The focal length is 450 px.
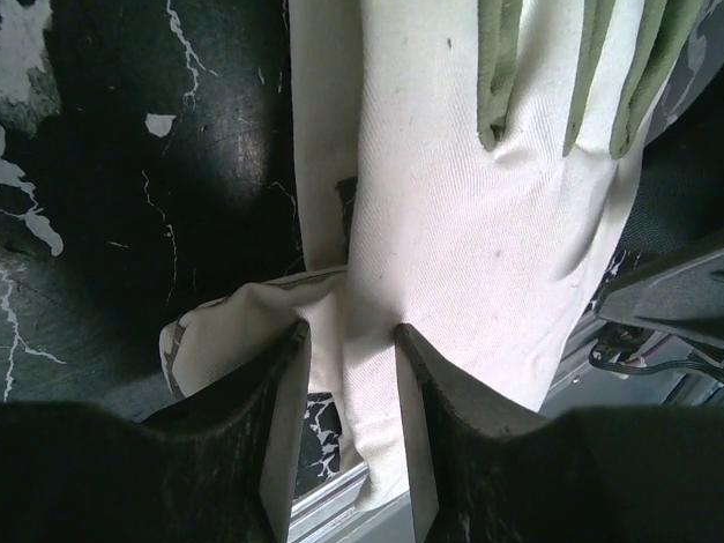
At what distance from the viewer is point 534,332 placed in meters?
0.206

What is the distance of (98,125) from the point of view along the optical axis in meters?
0.088

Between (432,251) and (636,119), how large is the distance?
0.295 feet

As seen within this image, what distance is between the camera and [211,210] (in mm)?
112

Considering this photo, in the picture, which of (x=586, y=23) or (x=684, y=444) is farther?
(x=586, y=23)

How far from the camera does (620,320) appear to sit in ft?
0.525

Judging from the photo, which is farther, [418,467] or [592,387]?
[592,387]

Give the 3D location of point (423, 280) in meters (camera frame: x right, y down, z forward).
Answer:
(0.020, 0.003, 0.145)

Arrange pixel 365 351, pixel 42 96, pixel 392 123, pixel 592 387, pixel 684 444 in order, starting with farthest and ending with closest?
pixel 592 387
pixel 365 351
pixel 392 123
pixel 42 96
pixel 684 444

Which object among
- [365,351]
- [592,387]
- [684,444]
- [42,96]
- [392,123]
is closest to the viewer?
[684,444]

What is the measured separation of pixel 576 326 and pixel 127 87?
319 mm

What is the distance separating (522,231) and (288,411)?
4.11 inches

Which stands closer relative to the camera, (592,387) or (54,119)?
(54,119)

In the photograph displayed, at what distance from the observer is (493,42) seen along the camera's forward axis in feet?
0.369

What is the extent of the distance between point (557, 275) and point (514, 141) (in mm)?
80

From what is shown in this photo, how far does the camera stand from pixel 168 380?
0.428 ft

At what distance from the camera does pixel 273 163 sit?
11.4cm

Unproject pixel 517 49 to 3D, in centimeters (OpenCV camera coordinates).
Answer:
(4.2, -5.9, 12.1)

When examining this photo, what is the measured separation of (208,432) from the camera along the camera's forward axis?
5.1 cm

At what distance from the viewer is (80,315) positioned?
107mm

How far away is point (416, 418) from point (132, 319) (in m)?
0.076

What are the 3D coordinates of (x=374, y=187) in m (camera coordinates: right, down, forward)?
(0.003, -0.022, 0.119)

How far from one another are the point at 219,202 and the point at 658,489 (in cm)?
10.4
